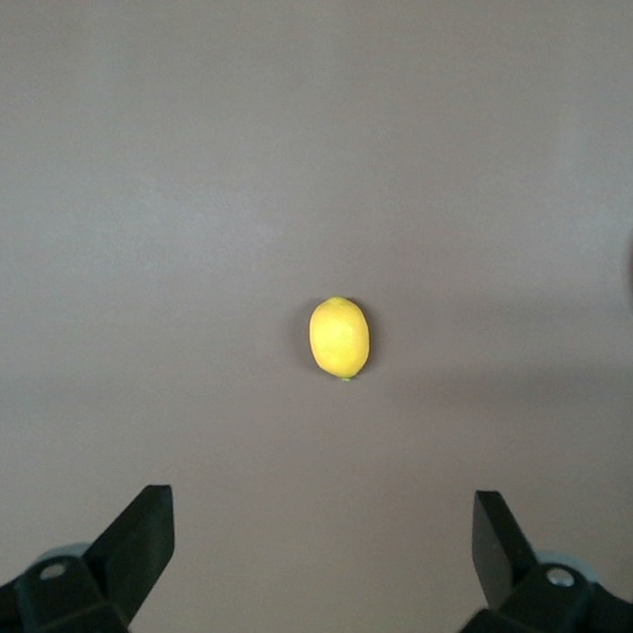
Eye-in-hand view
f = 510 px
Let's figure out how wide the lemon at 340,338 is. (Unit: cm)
roughly 6.3 centimetres
